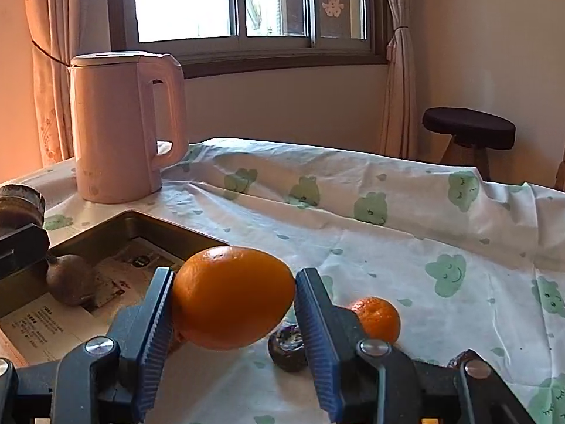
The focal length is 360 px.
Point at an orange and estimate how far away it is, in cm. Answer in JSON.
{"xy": [230, 294], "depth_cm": 9.8}
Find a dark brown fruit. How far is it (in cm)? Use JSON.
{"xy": [286, 344], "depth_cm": 23.4}
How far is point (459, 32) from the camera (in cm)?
194.4
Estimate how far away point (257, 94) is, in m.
1.586
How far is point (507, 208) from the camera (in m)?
0.335
